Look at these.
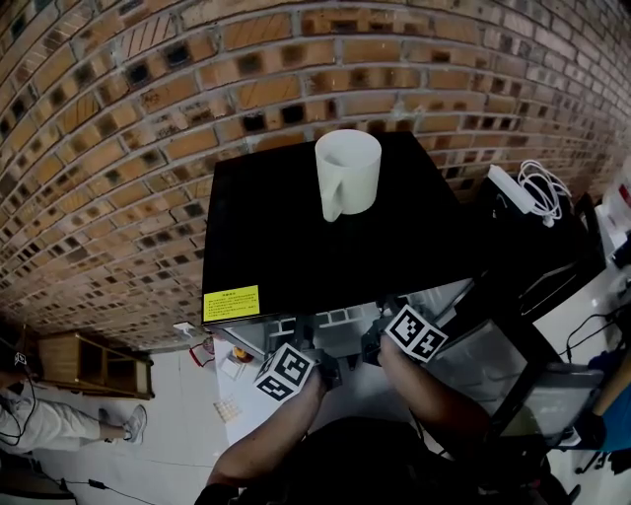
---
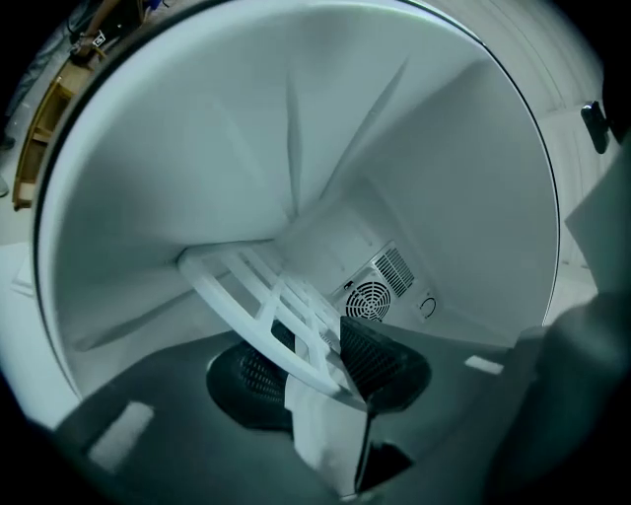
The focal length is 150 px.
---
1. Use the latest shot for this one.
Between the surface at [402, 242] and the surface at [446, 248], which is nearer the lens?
the surface at [446, 248]
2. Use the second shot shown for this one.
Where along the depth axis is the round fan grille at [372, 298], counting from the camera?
221 mm
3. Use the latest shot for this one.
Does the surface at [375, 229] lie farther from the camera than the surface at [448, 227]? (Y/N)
Y
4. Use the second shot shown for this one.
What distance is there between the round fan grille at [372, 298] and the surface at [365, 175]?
193 mm
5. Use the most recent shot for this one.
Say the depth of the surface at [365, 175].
211 mm
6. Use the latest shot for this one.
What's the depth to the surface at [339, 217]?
217 mm
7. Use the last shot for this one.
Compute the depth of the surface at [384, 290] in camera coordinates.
227 mm
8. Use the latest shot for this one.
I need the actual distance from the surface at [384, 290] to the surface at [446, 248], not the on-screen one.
115 mm
